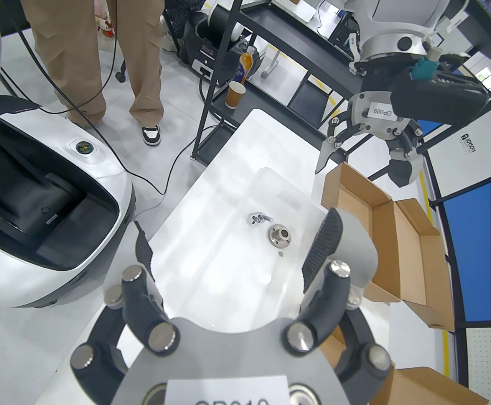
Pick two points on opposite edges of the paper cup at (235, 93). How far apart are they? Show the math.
Real span ≈ 10.6 cm
Endpoints: (232, 108), (238, 82)
Span in pixels = √((238 − 232)² + (108 − 82)²) = 27 px
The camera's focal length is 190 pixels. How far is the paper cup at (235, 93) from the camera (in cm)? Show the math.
Distance = focal length × real span ÷ span in pixels = 190 × 10.6 ÷ 27 = 74.6 cm
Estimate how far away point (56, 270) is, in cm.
48.7
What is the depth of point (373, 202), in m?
0.576
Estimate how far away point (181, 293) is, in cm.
29.5
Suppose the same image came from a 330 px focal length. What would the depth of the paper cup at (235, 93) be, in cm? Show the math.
Distance = focal length × real span ÷ span in pixels = 330 × 10.6 ÷ 27 = 129.6 cm
